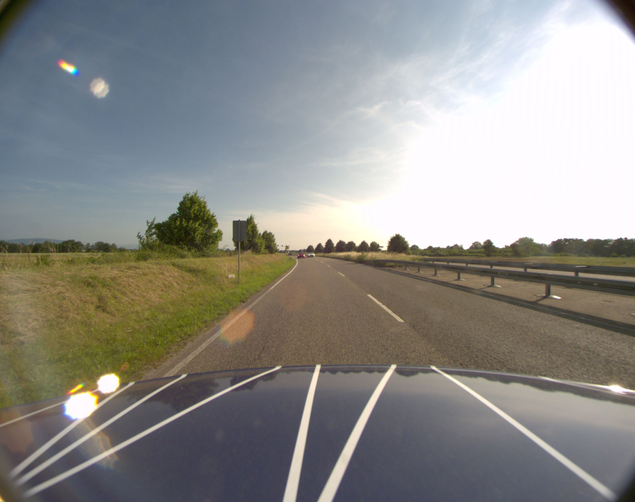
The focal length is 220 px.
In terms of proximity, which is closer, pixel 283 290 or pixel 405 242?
pixel 283 290

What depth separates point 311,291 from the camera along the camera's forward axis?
30.6 ft

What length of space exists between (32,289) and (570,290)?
11843 millimetres

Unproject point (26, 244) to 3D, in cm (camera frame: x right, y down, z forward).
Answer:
(-746, -22, 570)

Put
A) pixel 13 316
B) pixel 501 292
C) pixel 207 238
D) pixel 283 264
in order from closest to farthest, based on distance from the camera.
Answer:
pixel 13 316 < pixel 501 292 < pixel 207 238 < pixel 283 264

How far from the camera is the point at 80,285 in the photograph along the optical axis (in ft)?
16.2

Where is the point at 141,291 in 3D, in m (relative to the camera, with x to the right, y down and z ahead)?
(-4.86, 1.02, 6.10)

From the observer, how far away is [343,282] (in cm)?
1157

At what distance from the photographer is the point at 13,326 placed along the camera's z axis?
11.2 feet

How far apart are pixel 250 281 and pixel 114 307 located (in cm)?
644

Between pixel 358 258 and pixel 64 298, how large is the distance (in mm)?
24844

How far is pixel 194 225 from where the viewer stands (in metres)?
14.5

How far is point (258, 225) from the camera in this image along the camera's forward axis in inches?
1277

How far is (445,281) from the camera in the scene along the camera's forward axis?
11149 millimetres

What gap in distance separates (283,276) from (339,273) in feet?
13.6

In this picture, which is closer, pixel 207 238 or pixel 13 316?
pixel 13 316

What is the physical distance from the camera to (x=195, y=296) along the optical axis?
7.16 metres

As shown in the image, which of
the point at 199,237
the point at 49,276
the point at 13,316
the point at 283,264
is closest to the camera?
the point at 13,316

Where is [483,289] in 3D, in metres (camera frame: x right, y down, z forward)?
(6.39, 1.41, 8.67)

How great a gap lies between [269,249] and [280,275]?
3140cm

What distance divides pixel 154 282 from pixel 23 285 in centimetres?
260

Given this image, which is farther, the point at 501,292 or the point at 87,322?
the point at 501,292

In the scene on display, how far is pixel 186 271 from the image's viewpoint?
29.0 feet
